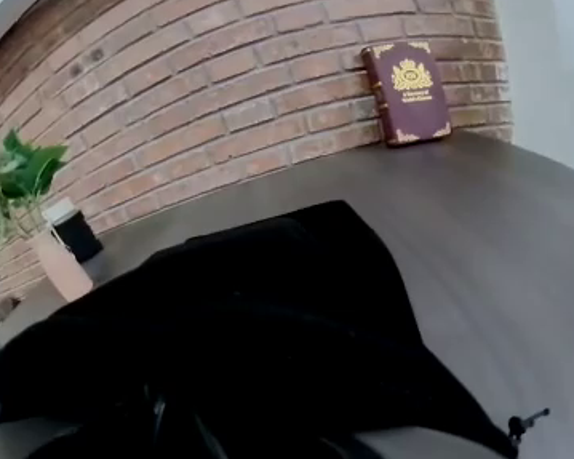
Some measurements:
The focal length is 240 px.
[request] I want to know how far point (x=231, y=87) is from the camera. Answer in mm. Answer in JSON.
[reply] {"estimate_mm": 525}
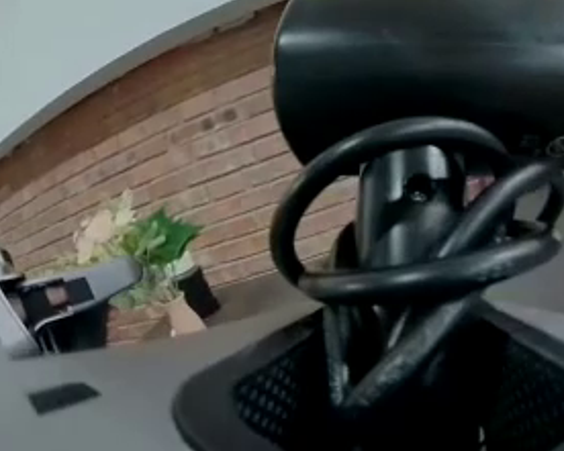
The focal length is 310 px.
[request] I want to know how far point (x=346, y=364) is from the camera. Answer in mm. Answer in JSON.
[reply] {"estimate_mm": 89}
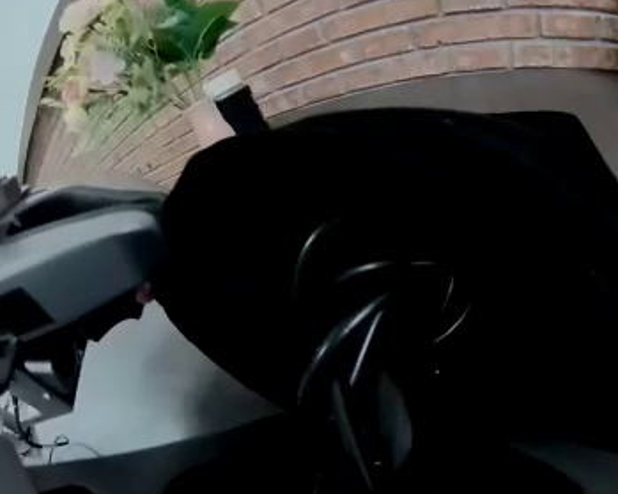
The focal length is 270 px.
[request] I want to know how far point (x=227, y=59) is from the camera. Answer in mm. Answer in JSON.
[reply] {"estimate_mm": 659}
